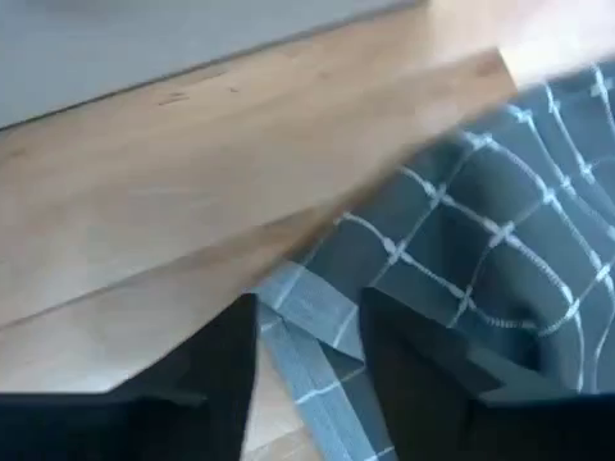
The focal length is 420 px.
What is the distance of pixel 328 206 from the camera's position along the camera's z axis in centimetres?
19.6

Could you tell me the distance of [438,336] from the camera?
7.9cm

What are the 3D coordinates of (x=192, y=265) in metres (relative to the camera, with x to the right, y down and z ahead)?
(-0.051, 0.016, 0.180)

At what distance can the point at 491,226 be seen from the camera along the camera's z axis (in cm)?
19.3

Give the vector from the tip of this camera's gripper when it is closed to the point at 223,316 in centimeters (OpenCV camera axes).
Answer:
(-1.9, -0.2, -2.6)

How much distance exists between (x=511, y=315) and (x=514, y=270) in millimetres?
20

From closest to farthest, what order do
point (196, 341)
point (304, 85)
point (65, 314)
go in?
1. point (196, 341)
2. point (65, 314)
3. point (304, 85)

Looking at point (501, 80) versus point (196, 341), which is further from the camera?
point (501, 80)

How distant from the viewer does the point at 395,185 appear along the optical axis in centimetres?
19.9

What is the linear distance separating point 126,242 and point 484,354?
152 mm

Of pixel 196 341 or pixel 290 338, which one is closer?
pixel 196 341

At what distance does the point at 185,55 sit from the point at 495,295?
17.7 cm

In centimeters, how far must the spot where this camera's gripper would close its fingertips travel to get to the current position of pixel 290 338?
7.3

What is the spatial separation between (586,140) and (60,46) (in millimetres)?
254

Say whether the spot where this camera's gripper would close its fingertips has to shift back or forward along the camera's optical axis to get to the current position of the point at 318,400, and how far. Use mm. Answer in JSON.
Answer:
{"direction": "forward", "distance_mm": 68}

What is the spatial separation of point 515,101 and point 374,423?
0.572 feet

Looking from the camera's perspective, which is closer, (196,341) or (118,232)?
(196,341)

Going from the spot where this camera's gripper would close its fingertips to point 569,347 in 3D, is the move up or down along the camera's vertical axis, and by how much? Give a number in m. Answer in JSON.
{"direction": "down", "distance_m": 0.032}

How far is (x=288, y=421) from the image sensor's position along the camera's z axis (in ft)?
0.588

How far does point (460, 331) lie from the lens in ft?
0.621

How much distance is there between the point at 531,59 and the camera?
0.229 metres

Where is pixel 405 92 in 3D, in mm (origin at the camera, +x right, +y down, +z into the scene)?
(48, -69, 212)

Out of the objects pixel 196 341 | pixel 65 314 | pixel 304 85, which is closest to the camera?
pixel 196 341

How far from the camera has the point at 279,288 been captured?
0.181m

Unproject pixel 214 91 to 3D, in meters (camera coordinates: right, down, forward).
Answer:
(-0.044, -0.065, 0.193)

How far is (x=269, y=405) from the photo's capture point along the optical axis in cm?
17.8
